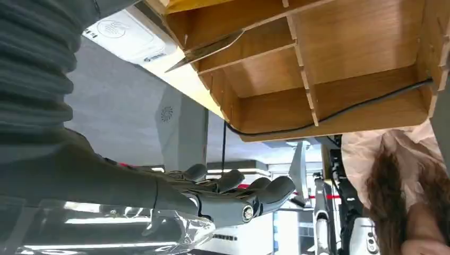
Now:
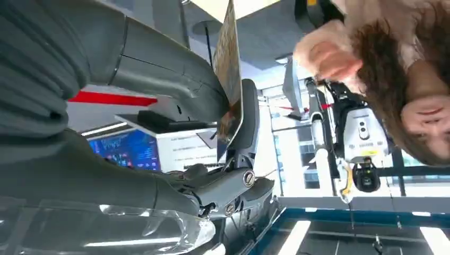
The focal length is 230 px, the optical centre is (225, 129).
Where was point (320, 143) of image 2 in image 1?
[324, 246]
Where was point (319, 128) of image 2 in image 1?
[323, 228]
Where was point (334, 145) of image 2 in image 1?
[338, 251]
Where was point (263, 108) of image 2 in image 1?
hidden
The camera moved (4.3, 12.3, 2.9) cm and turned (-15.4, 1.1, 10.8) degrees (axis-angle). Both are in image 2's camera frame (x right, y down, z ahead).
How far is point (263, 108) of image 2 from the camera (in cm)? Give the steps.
Match in image 1: hidden, so can't triangulate
Depth by eye ≈ 620.8 cm
